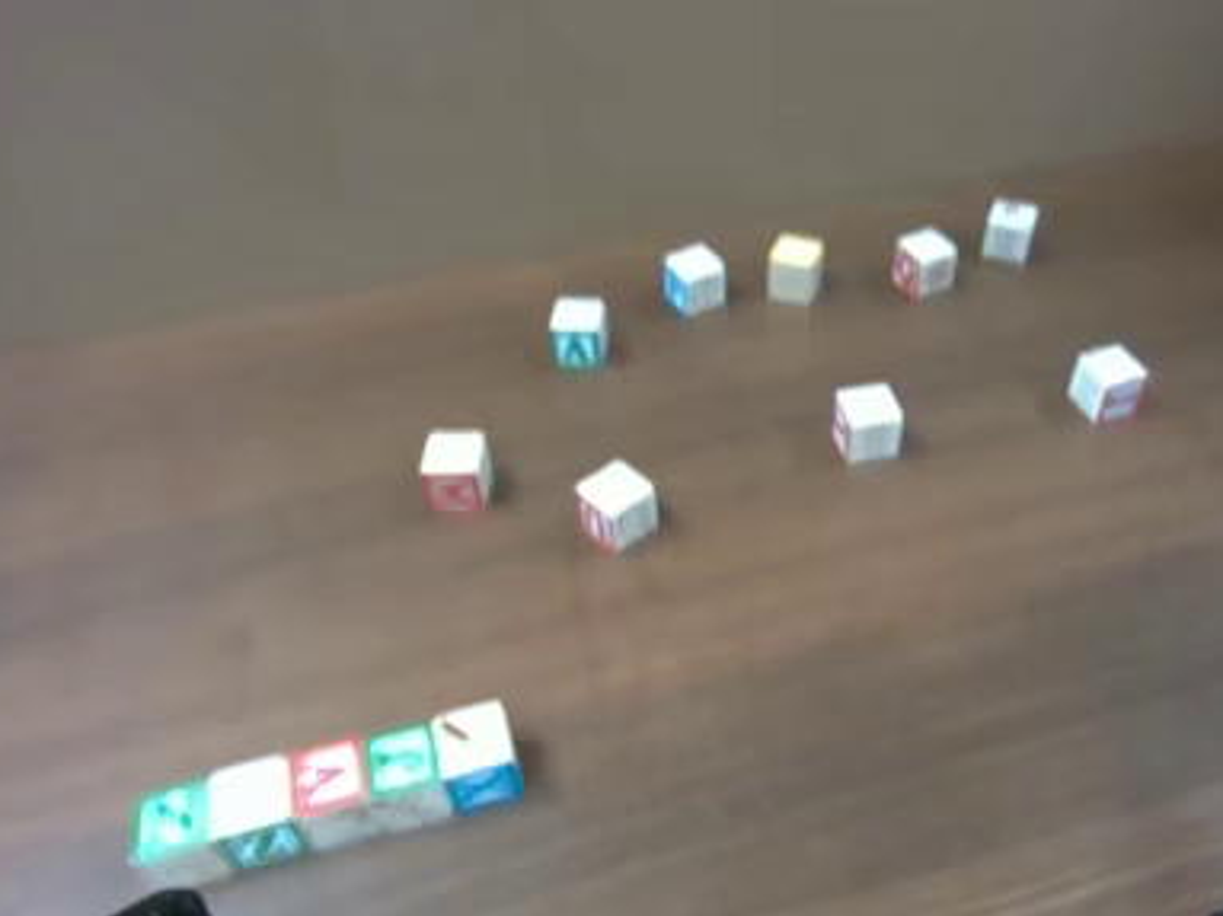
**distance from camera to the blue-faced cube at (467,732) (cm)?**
43.5 centimetres

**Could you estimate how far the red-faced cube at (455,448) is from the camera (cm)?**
54.8 centimetres

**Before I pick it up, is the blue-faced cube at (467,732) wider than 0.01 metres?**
Yes

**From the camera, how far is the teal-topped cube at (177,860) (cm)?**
40.5 centimetres

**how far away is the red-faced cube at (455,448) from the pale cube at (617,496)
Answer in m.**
0.095 metres

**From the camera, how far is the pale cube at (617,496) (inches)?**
20.7 inches

